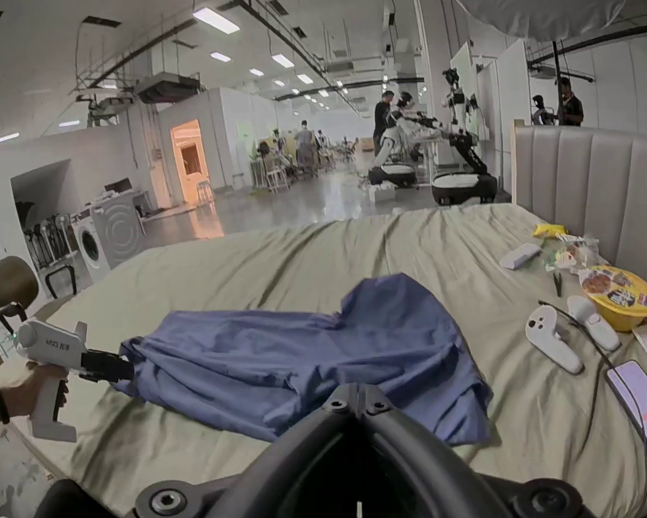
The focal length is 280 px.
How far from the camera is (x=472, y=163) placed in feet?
8.39

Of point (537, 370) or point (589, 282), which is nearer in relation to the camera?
point (537, 370)

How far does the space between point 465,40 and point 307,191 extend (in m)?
4.82

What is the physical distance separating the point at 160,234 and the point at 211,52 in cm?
521.4

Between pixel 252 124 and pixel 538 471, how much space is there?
8.36 meters

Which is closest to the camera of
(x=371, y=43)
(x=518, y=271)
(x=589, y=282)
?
(x=589, y=282)

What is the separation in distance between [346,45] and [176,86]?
4.64 m

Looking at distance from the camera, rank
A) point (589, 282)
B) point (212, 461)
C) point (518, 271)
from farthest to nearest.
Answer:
point (518, 271), point (589, 282), point (212, 461)

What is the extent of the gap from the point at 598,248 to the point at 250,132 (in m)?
8.11

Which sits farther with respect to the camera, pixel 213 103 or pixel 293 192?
pixel 213 103

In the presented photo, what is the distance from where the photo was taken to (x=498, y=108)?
2.65m

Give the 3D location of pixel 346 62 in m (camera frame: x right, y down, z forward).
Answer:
(0.474, -5.502, 6.477)

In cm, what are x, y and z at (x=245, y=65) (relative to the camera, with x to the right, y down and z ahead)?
(-229.8, -530.3, 630.8)

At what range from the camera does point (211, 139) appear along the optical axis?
6.63 m

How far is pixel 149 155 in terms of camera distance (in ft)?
20.94

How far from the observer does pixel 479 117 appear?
293.4 cm

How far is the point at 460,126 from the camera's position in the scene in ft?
7.56

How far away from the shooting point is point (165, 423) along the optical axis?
0.34 meters

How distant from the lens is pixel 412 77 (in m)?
5.99

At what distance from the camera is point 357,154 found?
6.55 metres

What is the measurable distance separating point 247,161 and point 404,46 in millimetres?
5177

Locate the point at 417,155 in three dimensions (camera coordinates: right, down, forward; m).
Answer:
(1.624, -1.841, 4.464)

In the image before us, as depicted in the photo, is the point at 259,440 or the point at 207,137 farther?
the point at 207,137
